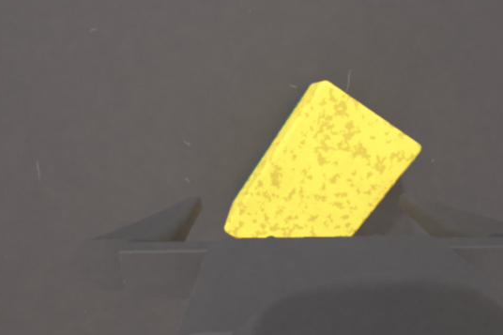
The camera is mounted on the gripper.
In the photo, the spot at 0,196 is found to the left of the gripper.
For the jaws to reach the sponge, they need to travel 0.4 inches to the right, 0.7 inches up and 0.0 inches forward.
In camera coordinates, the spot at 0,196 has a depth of 7.4 inches.
